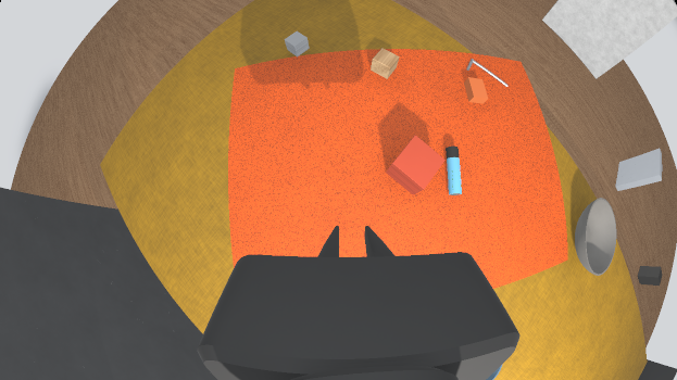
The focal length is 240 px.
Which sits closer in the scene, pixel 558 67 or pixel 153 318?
pixel 153 318

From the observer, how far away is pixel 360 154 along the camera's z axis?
0.317 m

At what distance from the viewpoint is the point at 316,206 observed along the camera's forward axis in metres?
0.307

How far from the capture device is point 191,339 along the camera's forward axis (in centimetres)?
36.8

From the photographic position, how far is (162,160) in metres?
0.326

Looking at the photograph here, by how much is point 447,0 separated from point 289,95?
191.0 centimetres

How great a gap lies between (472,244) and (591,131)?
214.8 centimetres

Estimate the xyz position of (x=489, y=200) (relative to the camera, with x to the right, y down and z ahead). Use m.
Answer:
(0.219, 0.015, 0.302)

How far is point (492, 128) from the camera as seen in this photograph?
32.0 cm

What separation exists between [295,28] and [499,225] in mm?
466

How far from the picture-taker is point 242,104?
335 mm

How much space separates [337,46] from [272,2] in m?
0.200

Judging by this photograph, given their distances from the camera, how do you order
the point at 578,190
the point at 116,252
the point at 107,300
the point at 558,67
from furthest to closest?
the point at 558,67 > the point at 116,252 > the point at 578,190 > the point at 107,300

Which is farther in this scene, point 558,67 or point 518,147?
point 558,67

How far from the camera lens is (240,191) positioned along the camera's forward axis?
0.313 meters

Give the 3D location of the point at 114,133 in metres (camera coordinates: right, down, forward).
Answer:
(-1.687, -0.436, 1.225)

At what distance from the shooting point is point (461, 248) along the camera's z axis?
29.3 centimetres
